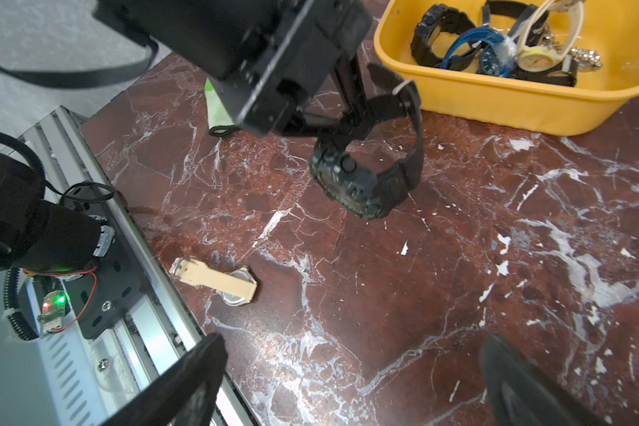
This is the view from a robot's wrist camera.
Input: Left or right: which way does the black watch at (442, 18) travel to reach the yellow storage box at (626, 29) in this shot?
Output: right
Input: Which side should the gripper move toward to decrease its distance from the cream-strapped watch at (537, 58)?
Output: right
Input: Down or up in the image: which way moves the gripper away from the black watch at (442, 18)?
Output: down
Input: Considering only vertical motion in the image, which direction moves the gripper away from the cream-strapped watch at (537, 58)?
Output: down
